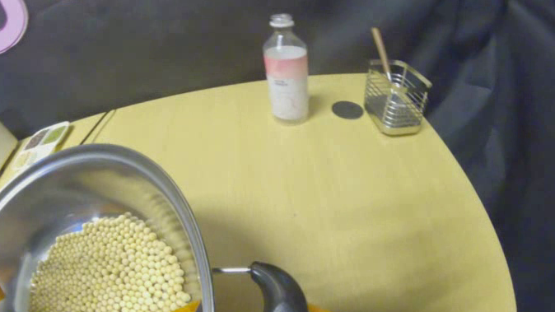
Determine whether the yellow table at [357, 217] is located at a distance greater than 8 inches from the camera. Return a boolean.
True
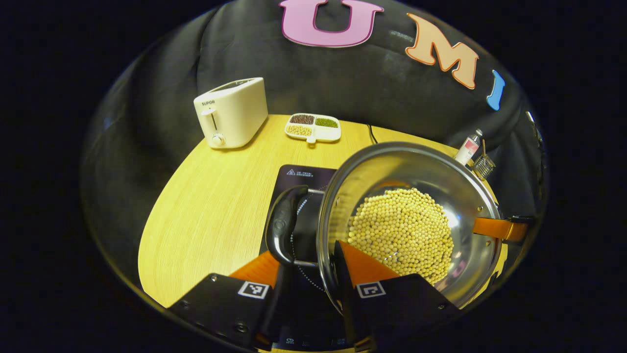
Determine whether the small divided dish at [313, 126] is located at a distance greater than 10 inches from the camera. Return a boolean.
True
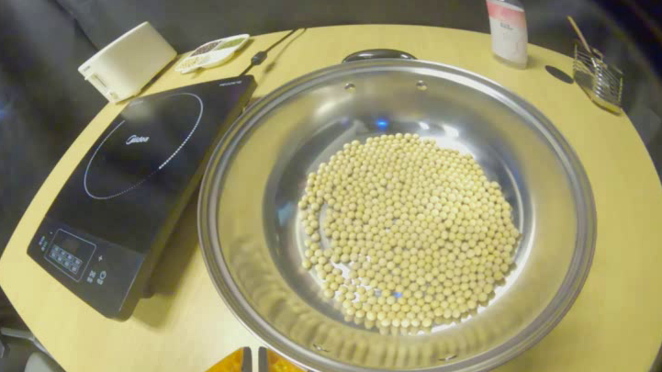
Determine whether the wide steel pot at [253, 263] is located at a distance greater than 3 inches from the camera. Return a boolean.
True
